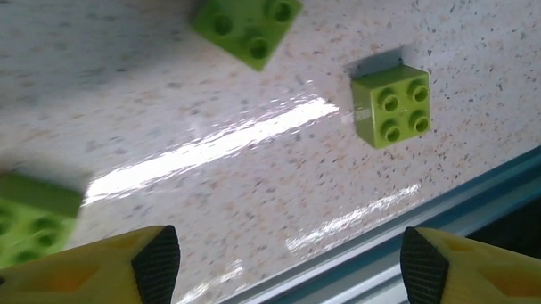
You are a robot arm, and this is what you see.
Does the green square brick at 38,210 lie on the left-hand or right-hand side of the gripper? Tell me briefly. My answer: left.
What distance along the pointing axis separates the jaws from the green square brick at 38,210? Tell me briefly. Something like 30 millimetres.
